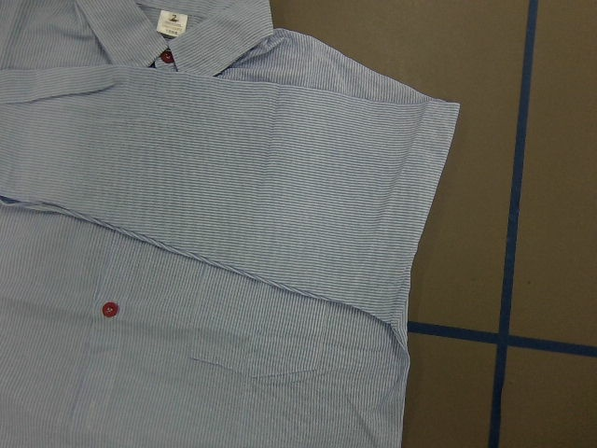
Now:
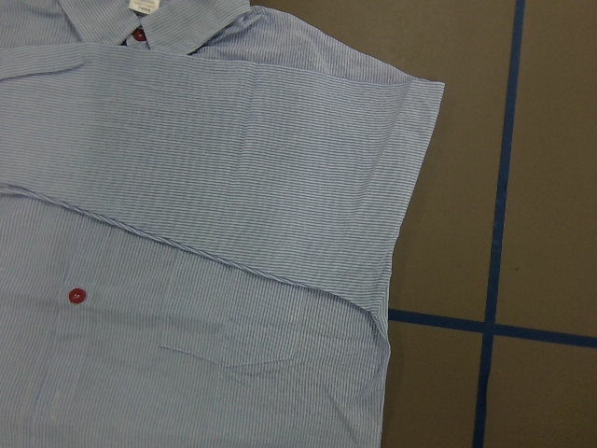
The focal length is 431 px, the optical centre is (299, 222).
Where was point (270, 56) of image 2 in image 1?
[292, 77]
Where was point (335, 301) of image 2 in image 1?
[356, 314]
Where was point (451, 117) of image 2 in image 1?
[466, 135]
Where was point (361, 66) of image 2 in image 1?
[380, 87]
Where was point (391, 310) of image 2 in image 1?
[410, 322]
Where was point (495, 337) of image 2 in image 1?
[509, 348]
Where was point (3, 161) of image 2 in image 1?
[37, 180]
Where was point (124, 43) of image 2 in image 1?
[153, 65]
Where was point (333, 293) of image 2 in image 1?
[354, 306]
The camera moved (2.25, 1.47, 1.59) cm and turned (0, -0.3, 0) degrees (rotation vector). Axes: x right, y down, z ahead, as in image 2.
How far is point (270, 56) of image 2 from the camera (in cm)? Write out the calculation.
Same point in image 1: (292, 77)
Lens distortion: small
Corrected for the turn = (292, 77) rotated by (0, 0.3, 0) degrees = (294, 77)
Shift in x = 294 − 270 = 24 px
Pixels from centre = 294 − 299 = -5 px
Depth = (focal length × move right − pixels from centre × move ahead) / shift = (431 × 2.25 − (-5) × 1.59) / 24 = (969.75 − (-7.95)) / 24 = 977.7 / 24 = 40.7 cm
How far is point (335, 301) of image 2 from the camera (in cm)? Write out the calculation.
Same point in image 1: (356, 314)
Lens distortion: small
Corrected for the turn = (356, 314) rotated by (0, 0.3, 0) degrees = (358, 314)
Shift in x = 358 − 335 = 23 px
Pixels from centre = 358 − 299 = 59 px
Depth = (focal length × move right − pixels from centre × move ahead) / shift = (431 × 2.25 − 59 × 1.59) / 23 = (969.75 − 93.81) / 23 = 875.94 / 23 = 38.1 cm
